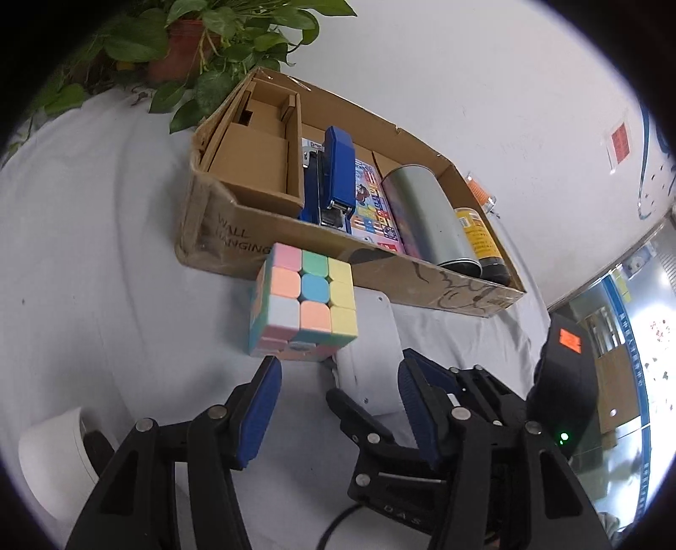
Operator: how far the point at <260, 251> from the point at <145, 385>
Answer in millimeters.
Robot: 116 millimeters
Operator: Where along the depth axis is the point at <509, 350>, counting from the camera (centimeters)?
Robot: 35.2 centimeters
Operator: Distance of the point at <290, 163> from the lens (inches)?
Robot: 8.1 inches
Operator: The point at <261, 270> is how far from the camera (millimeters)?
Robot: 164 millimeters
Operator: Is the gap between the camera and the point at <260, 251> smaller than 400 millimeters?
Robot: yes
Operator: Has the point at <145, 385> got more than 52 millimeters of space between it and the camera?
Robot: yes
